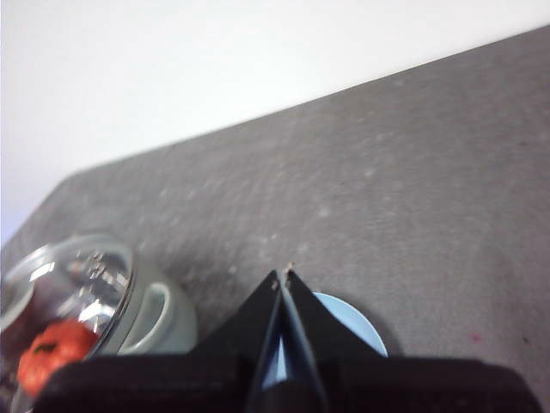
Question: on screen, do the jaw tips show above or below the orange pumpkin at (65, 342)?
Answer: Above.

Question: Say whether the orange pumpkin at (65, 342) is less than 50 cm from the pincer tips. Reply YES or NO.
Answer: YES.

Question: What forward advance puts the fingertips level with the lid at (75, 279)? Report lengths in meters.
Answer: 0.276 m.

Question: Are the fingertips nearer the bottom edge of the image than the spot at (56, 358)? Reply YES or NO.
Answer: NO.

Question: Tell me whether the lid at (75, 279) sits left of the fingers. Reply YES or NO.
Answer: YES.

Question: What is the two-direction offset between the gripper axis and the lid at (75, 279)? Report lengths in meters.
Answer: 0.239 m left and 0.171 m down.

